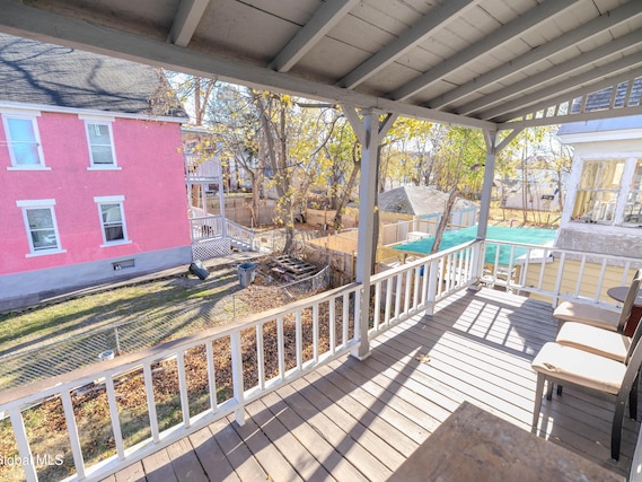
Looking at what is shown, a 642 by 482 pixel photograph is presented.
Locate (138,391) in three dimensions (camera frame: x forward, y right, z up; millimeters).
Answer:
(4473, -2704, -2217)

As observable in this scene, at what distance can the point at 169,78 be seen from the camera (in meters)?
9.06

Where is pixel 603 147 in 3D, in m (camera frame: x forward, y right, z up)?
(5.94, 5.20, 1.73)

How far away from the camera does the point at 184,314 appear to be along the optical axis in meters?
6.52

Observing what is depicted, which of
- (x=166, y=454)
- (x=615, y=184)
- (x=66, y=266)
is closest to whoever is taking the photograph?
(x=166, y=454)

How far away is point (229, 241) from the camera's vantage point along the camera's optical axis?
1166 cm

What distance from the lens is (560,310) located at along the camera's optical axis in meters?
3.05

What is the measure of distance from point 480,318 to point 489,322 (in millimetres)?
112

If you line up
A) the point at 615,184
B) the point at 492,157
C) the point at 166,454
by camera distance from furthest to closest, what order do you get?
the point at 615,184 → the point at 492,157 → the point at 166,454

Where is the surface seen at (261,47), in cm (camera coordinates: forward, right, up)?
(184, -36, 115)

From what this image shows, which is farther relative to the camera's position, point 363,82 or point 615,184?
point 615,184

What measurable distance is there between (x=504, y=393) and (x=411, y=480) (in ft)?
6.52

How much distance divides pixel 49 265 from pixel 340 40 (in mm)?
9994

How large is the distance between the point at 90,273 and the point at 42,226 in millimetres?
1731

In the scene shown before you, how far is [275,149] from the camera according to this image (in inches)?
390

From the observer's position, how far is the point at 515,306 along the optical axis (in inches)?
175

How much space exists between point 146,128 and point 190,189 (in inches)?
112

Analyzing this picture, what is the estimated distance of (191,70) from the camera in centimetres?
164

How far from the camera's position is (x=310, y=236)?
13344mm

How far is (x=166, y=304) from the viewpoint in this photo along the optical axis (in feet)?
23.6

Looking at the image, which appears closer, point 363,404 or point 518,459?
point 518,459

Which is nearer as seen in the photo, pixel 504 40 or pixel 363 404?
pixel 504 40

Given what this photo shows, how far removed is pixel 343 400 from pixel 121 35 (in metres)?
2.82
